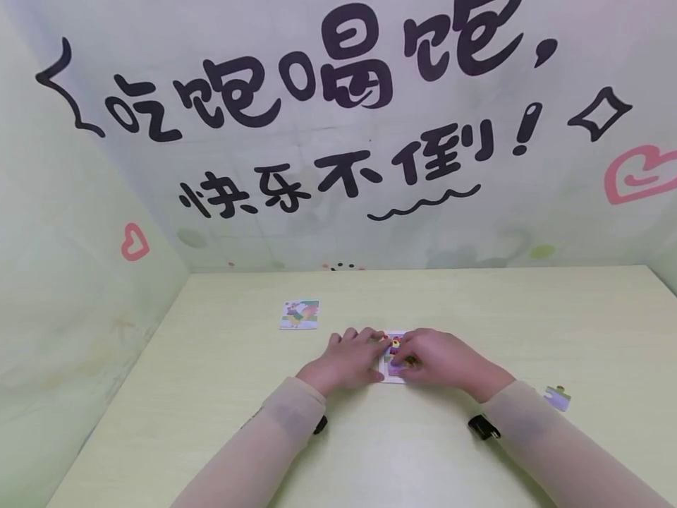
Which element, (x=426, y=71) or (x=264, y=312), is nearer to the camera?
(x=426, y=71)

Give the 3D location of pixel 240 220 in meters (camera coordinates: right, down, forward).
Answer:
(-0.199, -0.075, 0.655)

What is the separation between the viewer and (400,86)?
0.44 m

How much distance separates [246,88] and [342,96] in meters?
0.13

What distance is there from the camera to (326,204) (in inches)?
23.88

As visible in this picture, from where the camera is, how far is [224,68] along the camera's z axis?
0.43 meters

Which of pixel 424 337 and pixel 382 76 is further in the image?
pixel 424 337

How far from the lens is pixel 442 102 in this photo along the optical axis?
0.46m

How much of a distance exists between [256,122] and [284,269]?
0.38 metres

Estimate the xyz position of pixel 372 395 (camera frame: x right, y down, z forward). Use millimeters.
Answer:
(53, 246, 518)

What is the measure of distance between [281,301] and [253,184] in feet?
0.93

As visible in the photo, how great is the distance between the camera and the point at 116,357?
0.57m

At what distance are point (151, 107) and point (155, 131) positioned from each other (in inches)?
1.59

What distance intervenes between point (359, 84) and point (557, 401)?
0.57 m

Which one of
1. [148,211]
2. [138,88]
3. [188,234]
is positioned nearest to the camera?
[138,88]

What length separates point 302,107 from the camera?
470 mm

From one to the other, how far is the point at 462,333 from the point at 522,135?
1.217ft

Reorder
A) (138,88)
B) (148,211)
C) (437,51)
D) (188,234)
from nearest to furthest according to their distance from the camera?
1. (437,51)
2. (138,88)
3. (148,211)
4. (188,234)

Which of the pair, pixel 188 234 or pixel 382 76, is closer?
pixel 382 76

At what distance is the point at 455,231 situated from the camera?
0.65 m

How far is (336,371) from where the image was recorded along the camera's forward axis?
17.49 inches

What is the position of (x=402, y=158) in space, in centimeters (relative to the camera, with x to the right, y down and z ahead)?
(10.1, -16.7, 52.2)

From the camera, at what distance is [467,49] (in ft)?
1.34
